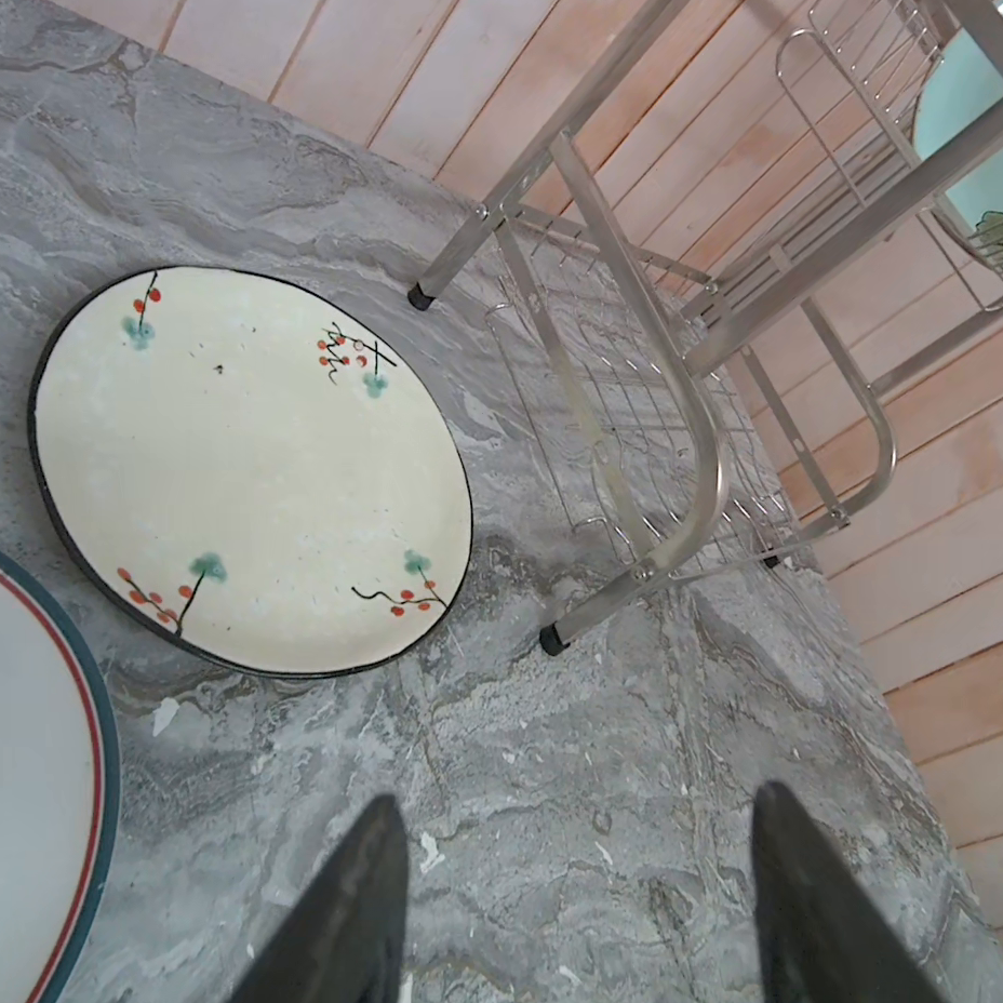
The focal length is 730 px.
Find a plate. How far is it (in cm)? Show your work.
Location: (243, 449)
Edges: (34, 385), (468, 558)
Apparent span = sqrt((468 - 34)^2 + (558 - 385)^2) = 467 px
Actual span: about 19.4 cm
Depth = focal length * actual span / apparent span = 730 * 19.4 / 467 = 30.3 cm
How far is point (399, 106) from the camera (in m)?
0.542
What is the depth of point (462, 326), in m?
0.511
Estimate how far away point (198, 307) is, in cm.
34.5
